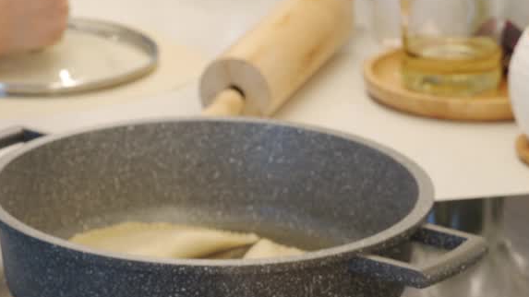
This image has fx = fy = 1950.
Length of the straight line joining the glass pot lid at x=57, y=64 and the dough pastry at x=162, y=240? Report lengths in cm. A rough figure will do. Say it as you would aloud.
Sixty centimetres

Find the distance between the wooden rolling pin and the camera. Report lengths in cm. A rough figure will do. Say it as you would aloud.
One hundred seventy-four centimetres

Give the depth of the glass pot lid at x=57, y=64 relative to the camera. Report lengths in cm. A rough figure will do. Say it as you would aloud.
One hundred ninety centimetres

